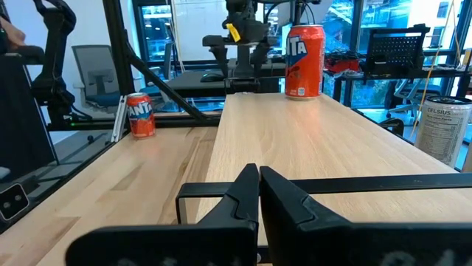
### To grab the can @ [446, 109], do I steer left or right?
right

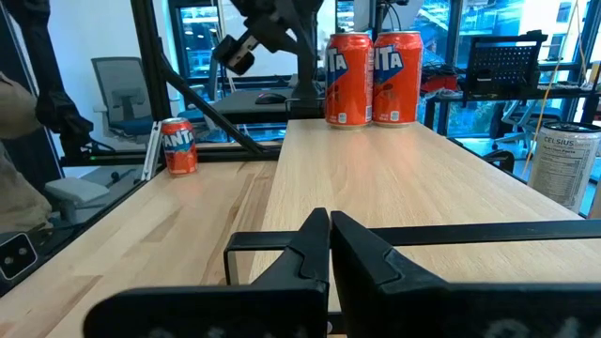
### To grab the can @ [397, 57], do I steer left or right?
right

